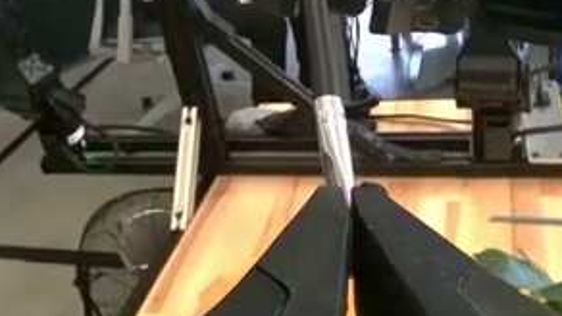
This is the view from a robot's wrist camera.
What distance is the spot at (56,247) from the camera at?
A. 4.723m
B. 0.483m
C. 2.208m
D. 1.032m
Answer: C
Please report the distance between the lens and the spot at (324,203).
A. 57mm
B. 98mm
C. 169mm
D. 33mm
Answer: B
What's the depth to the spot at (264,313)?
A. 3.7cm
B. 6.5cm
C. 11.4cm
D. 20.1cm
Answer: B
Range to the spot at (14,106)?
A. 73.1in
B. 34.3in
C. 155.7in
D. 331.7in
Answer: B
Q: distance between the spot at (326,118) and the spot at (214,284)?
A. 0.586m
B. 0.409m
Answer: A
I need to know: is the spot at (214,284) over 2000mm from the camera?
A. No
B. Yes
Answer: A
